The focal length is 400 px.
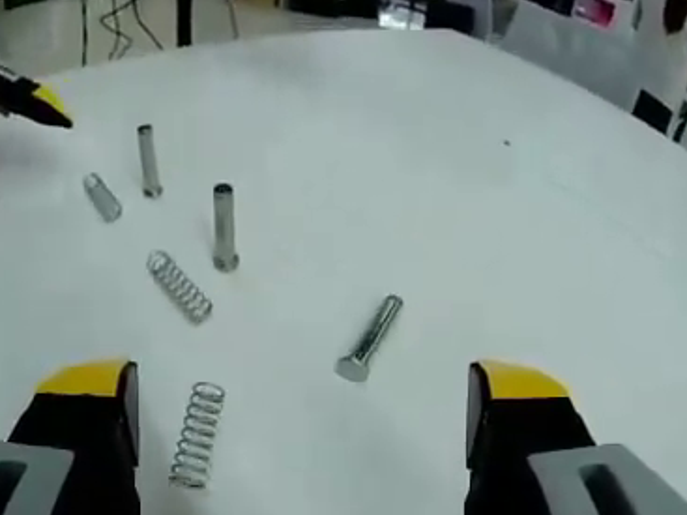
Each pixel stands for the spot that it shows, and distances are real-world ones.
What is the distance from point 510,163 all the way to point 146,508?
0.462 metres

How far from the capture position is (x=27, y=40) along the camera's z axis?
2.419m

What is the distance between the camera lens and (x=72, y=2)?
290.1cm

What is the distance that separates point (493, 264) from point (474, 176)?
133mm

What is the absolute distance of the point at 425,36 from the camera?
0.907 metres

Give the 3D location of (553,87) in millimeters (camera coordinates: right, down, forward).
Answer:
(515, -376, 788)

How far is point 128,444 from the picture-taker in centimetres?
6.8

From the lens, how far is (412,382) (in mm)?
212

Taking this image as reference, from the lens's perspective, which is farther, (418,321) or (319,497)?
(418,321)

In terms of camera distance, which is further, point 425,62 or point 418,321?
point 425,62

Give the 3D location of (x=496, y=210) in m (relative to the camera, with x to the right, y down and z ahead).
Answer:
(0.145, -0.039, 0.352)

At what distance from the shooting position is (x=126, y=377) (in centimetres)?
7.8

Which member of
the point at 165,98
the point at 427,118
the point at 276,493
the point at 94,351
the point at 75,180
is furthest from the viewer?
the point at 427,118

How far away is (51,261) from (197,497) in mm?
186

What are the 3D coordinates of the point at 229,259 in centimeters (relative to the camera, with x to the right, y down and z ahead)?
(-7.1, 0.2, 24.2)

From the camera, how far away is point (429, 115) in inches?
19.47

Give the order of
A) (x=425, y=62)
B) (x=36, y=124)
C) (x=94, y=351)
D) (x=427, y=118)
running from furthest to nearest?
(x=425, y=62), (x=427, y=118), (x=36, y=124), (x=94, y=351)

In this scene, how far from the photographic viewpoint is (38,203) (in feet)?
0.834

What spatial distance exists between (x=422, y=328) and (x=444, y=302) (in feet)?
0.098

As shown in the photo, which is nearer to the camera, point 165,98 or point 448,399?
point 448,399

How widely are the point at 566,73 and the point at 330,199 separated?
1.041 m

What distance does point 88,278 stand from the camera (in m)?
0.218

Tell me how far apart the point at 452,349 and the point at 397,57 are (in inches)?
25.35
